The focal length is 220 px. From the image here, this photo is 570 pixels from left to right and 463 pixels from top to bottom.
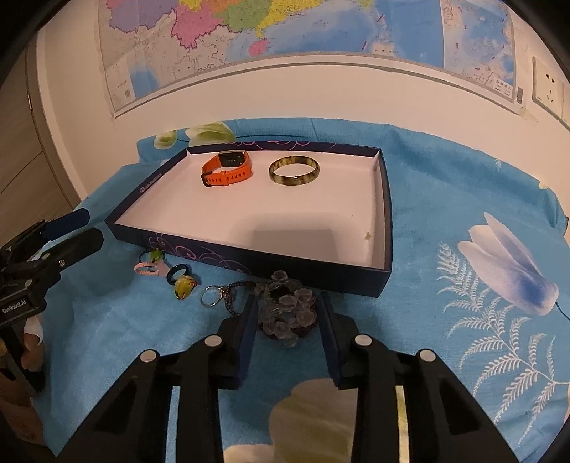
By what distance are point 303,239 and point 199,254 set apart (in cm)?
8.6

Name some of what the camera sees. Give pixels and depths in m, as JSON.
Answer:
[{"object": "blue flowered cloth", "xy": [445, 185], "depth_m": 0.225}]

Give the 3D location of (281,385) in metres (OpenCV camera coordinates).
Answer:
(-0.003, 0.080, 0.108)

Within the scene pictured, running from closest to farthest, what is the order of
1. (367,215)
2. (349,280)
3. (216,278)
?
(349,280), (216,278), (367,215)

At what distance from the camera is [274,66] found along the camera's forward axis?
0.835 feet

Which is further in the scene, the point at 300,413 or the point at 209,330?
the point at 209,330

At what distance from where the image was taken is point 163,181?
278mm

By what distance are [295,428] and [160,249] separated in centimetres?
18.5

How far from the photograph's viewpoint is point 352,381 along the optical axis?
0.064 m

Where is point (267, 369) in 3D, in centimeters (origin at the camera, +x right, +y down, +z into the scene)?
(-1.1, 7.3, 11.5)

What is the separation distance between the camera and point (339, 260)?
16.4 centimetres

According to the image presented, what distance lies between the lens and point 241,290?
15.5 centimetres

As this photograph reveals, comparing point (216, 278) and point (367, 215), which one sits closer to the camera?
point (216, 278)

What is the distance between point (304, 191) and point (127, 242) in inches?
8.39

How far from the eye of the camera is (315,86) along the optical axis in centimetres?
26.4

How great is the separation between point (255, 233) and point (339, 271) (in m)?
0.093

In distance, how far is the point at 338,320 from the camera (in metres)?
0.091

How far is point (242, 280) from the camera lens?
161mm
